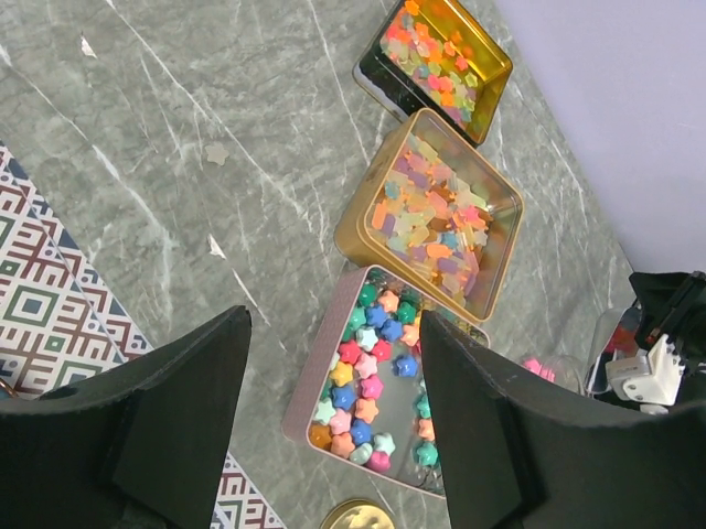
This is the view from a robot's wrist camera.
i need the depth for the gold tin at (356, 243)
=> That's 41.7cm.
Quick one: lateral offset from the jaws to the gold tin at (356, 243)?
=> It's 0.8cm right.
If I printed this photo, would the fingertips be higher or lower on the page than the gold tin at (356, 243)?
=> In the photo, the fingertips appear lower than the gold tin at (356, 243).
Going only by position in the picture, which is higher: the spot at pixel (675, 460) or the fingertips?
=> The fingertips are higher in the picture.
